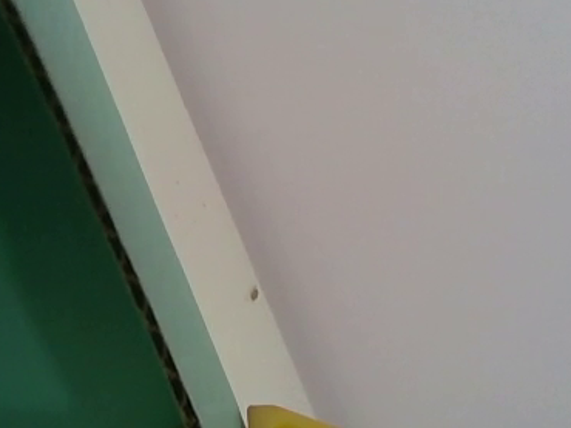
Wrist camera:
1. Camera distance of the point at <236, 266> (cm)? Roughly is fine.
38
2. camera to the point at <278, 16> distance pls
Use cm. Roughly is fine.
35
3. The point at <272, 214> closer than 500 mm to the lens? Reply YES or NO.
YES.
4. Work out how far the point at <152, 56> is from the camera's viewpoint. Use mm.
351
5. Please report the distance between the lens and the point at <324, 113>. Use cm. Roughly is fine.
36
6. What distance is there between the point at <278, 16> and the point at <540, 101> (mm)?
151
